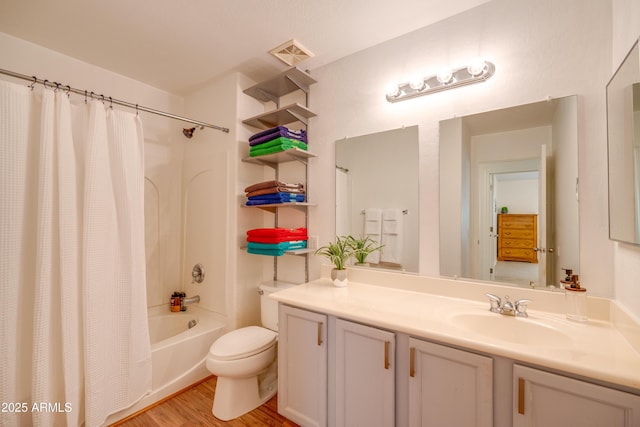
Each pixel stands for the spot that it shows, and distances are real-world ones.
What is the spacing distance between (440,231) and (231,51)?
77.3 inches

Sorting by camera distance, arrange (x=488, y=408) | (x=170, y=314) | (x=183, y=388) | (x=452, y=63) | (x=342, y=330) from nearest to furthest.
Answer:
(x=488, y=408)
(x=342, y=330)
(x=452, y=63)
(x=183, y=388)
(x=170, y=314)

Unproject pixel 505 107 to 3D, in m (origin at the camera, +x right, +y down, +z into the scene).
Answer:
(1.00, -0.57, 1.42)

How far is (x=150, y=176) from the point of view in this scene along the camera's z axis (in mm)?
2514

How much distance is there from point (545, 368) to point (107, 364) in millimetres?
2125

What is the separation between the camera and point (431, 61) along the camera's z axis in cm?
167

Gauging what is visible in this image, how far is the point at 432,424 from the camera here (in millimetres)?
1082

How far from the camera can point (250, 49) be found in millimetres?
1954

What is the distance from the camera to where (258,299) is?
237 centimetres

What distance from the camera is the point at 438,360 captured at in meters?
1.07

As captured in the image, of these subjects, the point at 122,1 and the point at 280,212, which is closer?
the point at 122,1

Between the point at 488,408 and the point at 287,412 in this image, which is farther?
the point at 287,412

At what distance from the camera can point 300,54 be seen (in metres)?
1.89

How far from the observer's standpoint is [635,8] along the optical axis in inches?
36.9

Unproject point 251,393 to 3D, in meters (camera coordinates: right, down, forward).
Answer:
(-0.45, 1.19, 1.75)

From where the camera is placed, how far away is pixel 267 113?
2.08 meters

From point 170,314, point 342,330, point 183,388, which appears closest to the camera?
point 342,330

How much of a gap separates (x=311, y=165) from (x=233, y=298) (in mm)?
1276

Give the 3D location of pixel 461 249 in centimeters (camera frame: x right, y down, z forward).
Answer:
(83, 21, 154)

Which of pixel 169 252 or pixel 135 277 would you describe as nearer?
pixel 135 277

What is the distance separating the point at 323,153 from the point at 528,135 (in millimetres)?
1291

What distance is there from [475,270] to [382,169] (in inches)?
33.1

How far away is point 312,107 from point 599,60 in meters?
1.67
